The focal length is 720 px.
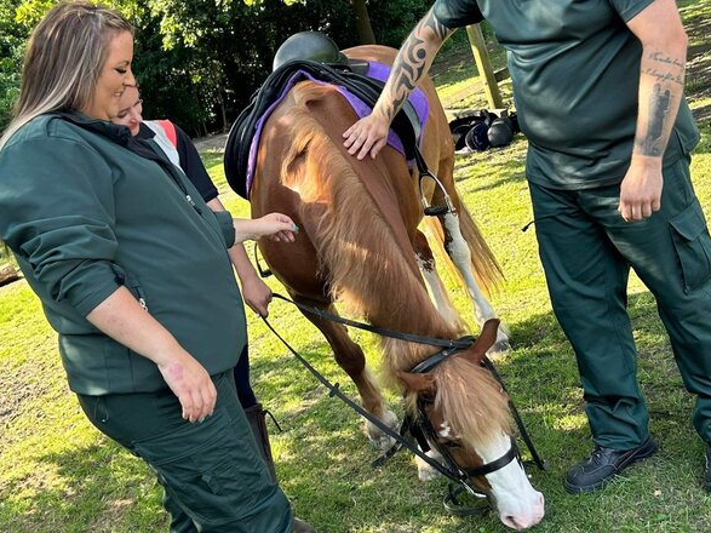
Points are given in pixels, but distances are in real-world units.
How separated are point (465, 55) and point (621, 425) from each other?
1843 centimetres

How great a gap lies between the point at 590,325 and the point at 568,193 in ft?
1.72

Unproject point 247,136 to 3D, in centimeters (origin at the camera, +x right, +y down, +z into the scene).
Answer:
(-49, -59, 329)

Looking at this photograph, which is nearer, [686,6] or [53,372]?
[53,372]

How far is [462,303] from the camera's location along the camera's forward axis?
16.2ft

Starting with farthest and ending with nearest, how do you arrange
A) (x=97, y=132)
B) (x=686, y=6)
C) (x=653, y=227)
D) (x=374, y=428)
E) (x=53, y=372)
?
(x=686, y=6) → (x=53, y=372) → (x=374, y=428) → (x=653, y=227) → (x=97, y=132)

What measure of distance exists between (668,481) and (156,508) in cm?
229

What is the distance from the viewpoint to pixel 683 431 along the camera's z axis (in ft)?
9.61

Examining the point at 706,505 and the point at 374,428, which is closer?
the point at 706,505

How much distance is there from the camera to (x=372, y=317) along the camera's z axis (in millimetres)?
2582

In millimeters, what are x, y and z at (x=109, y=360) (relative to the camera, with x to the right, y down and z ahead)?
(-614, 235, 1815)

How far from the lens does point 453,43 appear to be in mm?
22504

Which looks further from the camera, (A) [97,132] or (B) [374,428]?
(B) [374,428]

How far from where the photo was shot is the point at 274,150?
3.03 meters

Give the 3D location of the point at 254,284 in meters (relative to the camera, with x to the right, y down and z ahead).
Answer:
(-0.40, 0.07, 2.91)

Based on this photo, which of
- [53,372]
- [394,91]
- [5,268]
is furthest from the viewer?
[5,268]

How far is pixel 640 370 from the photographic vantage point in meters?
3.47

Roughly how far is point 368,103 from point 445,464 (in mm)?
1626

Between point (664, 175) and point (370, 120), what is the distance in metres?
1.18

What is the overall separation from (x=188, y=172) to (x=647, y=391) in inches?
88.3

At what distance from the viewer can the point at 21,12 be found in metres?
11.7

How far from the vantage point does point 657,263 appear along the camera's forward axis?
2.47 metres

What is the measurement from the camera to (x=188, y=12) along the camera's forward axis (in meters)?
16.2
